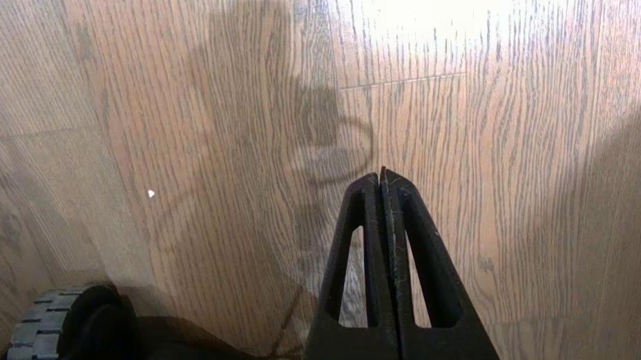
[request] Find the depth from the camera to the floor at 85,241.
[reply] It's 53 cm away.
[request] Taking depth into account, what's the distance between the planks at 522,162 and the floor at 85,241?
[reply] I get 51 cm.
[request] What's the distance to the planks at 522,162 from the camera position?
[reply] About 47 cm from the camera.
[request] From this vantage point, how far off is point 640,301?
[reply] Close to 52 cm.
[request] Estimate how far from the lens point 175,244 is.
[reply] The depth is 53 cm.
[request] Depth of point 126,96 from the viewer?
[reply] About 47 cm from the camera.
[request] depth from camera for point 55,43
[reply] Around 45 cm.
